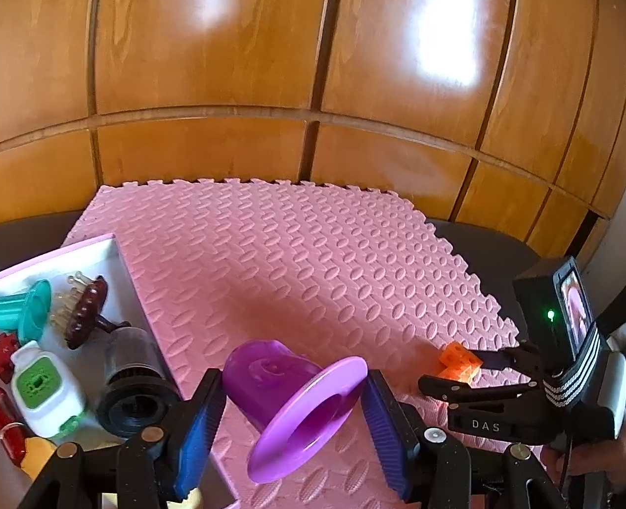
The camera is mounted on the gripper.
Relative to the camera, is point (209,225) nearer than point (326,468)? Write 1 for yes and 0 for no.
Answer:
0
Estimate how far from the lens point (328,415) is. Use metres.
Answer:
0.102
From this vantage point, how far off is point (376,416)? Use metres.
Answer:
0.091
How far back from the lens is point (306,470)? Use metres.
Answer:
0.167
